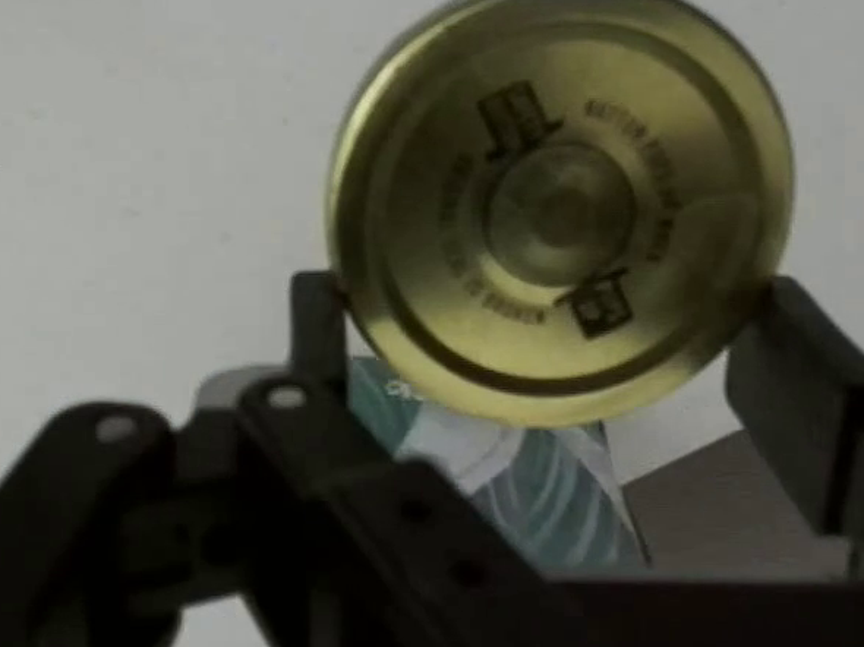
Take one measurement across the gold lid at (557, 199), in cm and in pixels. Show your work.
Physical span ≈ 6.6 cm
Endpoints: (336, 155), (783, 245)
Span in pixels = √((783 − 336)² + (245 − 155)²) = 456 px
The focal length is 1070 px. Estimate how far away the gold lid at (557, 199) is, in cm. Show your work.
Distance from the camera = focal length × physical span / span in pixels = 1070 × 6.6 / 456 = 15.5 cm
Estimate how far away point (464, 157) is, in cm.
15.2
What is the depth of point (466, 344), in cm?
16.0
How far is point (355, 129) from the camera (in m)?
0.15
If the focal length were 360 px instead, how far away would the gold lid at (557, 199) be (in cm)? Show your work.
Distance from the camera = focal length × physical span / span in pixels = 360 × 6.6 / 456 = 5.2 cm
